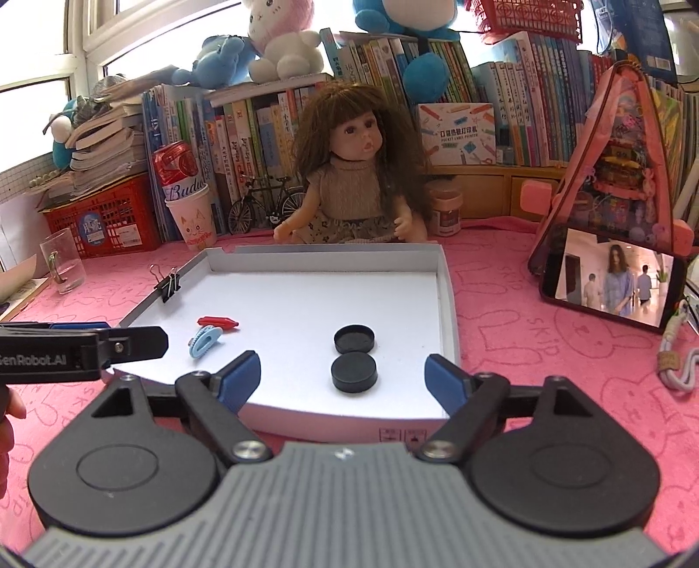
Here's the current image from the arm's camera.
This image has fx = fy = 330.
If you measured from the camera, would the pink cloth or the seated doll @ (358, 148) be closer?
The pink cloth is the nearer one.
Determine whether the black puck @ (353, 371) is wider than 2in.
no
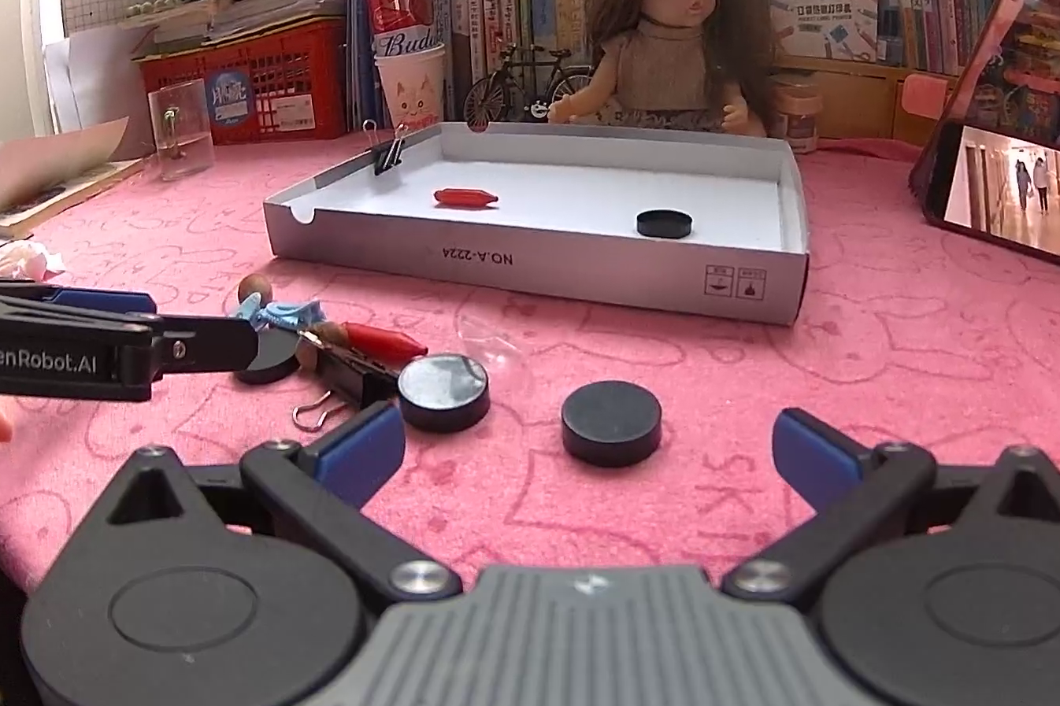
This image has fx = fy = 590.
If you measured from the camera, would the white box @ (572, 187) or the black puck @ (611, 422) be closer?
The black puck is the nearer one.
